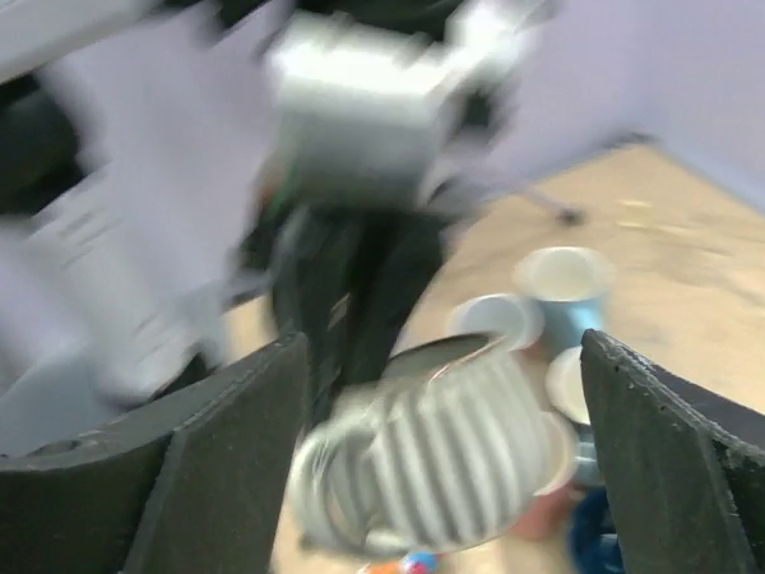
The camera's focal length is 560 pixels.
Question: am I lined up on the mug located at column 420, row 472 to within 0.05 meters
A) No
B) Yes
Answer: A) No

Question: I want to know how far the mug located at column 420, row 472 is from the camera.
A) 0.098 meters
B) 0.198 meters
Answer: B) 0.198 meters

